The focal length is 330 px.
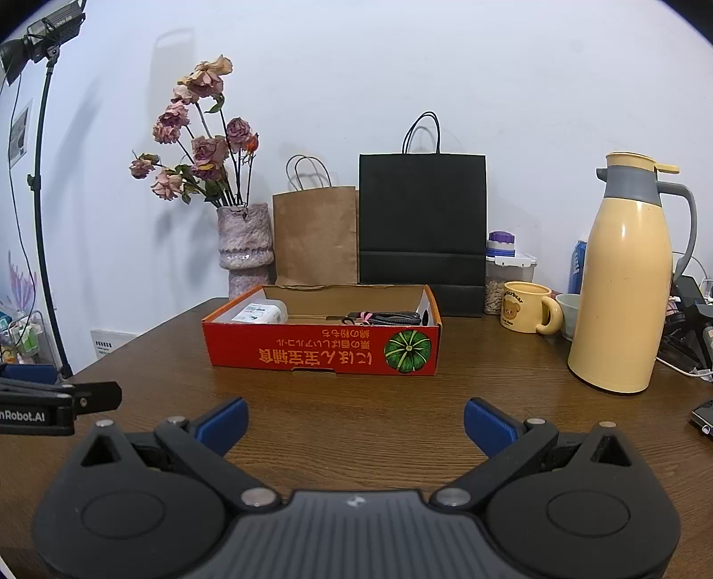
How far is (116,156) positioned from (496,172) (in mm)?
1209

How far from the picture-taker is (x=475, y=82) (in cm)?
59.8

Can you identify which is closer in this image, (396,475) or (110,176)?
(396,475)

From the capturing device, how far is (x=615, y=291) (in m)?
0.326

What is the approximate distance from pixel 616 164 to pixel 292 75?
0.760m

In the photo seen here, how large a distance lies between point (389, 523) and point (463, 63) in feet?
2.887

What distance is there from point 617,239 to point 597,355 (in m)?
0.157

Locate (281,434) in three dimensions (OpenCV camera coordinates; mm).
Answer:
(-80, 117, 325)

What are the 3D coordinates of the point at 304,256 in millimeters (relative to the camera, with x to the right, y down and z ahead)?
(-125, -151, 754)

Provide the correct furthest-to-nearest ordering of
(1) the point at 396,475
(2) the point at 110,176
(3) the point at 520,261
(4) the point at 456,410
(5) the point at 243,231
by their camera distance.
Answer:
(2) the point at 110,176 → (5) the point at 243,231 → (3) the point at 520,261 → (4) the point at 456,410 → (1) the point at 396,475

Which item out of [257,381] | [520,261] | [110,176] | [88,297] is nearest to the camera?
[257,381]

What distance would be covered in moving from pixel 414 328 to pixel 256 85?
77.9cm

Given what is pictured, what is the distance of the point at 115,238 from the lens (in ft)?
3.074

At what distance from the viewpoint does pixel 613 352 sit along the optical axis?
13.30 inches

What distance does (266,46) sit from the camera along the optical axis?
2.115 feet

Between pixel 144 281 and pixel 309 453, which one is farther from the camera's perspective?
pixel 144 281

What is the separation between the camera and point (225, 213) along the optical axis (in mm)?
693

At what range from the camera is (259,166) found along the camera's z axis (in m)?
0.770

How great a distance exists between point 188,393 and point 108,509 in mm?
403

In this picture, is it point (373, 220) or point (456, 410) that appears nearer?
point (456, 410)

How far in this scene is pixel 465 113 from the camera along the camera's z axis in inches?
24.95

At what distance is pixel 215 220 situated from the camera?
0.847m

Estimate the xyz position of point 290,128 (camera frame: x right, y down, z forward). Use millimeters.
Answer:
(-171, -487, 722)
